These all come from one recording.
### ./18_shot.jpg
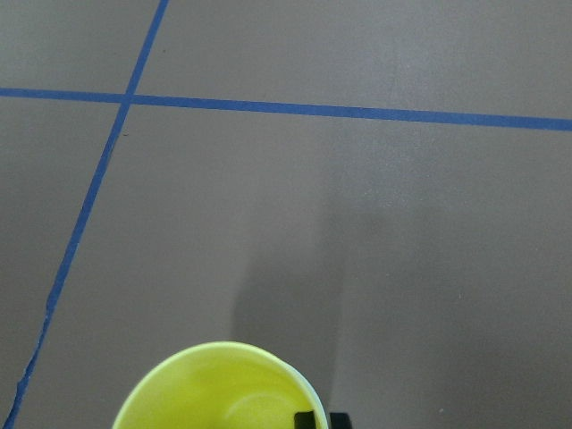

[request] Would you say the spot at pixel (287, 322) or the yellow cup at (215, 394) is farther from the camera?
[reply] The spot at pixel (287, 322)
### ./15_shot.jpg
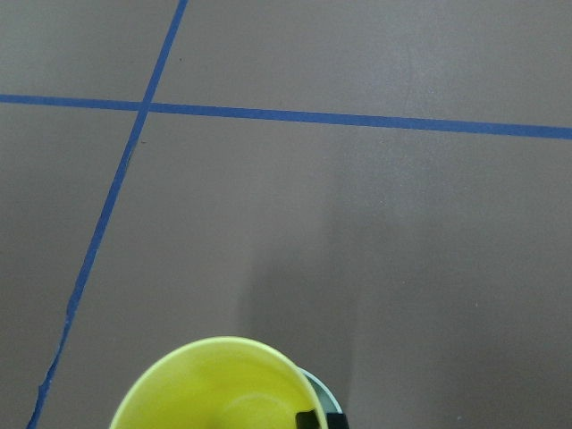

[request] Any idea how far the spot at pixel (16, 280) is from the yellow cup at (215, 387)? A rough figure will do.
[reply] 252 mm
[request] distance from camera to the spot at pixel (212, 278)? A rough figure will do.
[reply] 327 mm
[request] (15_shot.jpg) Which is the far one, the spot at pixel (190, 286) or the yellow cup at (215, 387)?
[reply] The spot at pixel (190, 286)
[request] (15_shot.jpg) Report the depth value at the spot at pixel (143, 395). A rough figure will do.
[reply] 175 mm
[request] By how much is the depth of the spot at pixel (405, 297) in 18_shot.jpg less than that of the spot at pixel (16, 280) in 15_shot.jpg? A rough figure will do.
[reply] 70 mm
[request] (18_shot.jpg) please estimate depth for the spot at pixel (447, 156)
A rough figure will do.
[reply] 318 mm
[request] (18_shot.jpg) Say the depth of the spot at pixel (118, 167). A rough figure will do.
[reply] 367 mm
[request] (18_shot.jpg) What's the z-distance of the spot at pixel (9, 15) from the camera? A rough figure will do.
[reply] 465 mm
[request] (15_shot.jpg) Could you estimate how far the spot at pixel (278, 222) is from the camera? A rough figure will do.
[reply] 333 mm
